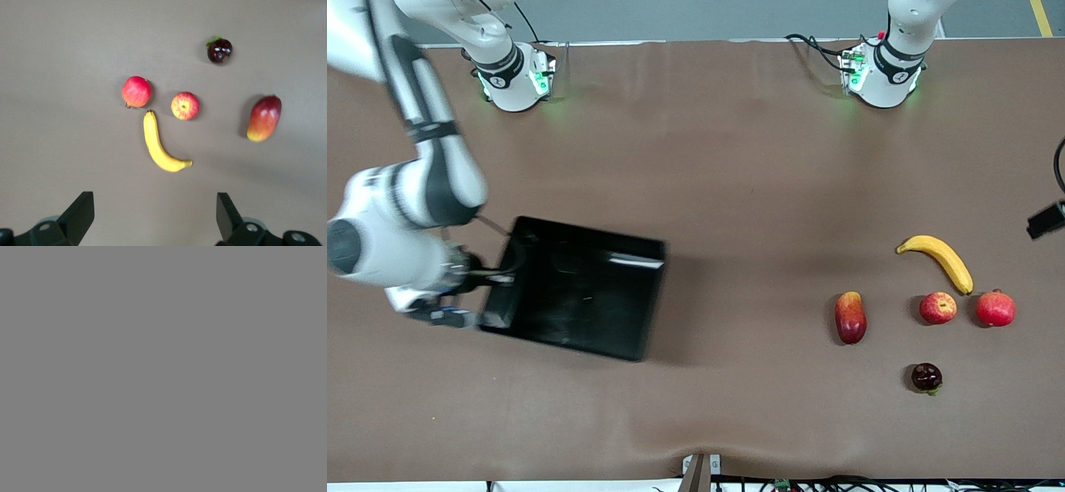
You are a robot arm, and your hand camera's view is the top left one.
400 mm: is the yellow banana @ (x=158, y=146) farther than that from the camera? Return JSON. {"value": true}
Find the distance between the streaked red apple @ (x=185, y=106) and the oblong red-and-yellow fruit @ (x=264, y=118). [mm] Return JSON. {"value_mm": 194}
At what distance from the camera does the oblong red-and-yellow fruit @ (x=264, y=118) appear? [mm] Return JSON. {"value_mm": 497}
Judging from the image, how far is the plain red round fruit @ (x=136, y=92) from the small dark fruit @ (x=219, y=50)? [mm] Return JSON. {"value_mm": 226}
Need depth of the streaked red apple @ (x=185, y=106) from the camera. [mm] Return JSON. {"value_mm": 514}
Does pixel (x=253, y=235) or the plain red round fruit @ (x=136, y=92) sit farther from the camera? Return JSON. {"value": "plain red round fruit @ (x=136, y=92)"}
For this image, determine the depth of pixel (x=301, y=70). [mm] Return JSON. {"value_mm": 522}
